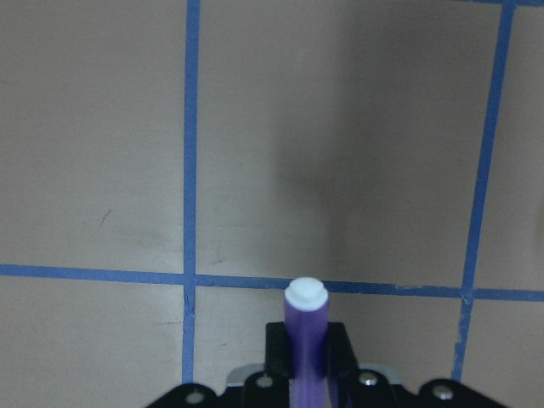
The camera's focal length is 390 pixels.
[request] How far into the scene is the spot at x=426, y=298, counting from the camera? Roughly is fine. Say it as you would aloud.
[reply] Thirty-four centimetres.
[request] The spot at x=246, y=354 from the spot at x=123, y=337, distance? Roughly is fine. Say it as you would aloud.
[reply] Eleven centimetres.
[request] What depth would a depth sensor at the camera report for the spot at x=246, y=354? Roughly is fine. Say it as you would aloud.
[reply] Thirty-five centimetres.
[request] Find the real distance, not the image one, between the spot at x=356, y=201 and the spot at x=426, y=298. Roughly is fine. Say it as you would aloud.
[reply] Eleven centimetres.
